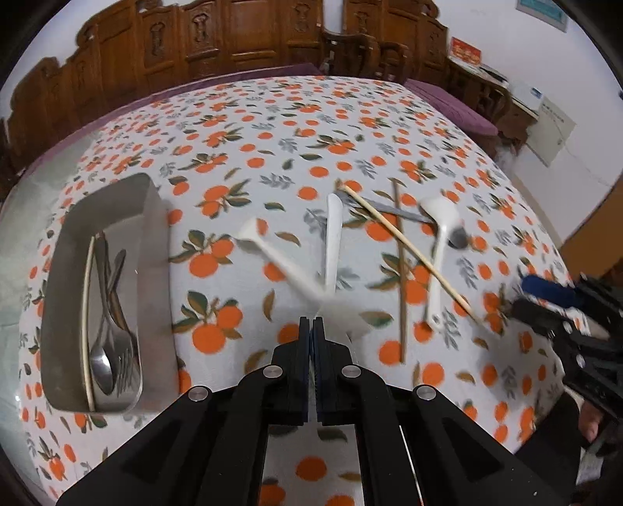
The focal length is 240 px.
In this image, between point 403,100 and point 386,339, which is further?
point 403,100

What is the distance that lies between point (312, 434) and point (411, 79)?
61.13 inches

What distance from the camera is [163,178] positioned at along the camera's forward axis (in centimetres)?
24.9

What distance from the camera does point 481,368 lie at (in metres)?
0.161

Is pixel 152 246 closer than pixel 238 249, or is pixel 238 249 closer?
pixel 152 246

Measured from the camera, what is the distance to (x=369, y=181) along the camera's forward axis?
10.38 inches

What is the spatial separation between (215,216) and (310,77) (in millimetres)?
509

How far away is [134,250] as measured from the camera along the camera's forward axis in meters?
0.193

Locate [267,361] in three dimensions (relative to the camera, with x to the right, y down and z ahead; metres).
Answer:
(-0.031, 0.069, 0.160)

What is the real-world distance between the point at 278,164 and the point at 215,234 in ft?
0.393

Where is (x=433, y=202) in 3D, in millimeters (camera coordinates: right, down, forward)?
(133, -68, 231)

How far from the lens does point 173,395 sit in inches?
5.16

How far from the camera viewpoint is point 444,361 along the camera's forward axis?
0.165 meters

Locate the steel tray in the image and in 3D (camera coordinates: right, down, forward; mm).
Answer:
(155,253), at (-127, -9, 166)

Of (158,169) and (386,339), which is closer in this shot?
(386,339)

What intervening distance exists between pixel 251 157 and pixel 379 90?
16.99 inches

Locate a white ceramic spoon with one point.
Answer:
(331, 241)

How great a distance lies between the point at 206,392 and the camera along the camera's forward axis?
65 millimetres

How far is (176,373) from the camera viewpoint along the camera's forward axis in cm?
14.3

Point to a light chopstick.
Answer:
[84, 313]
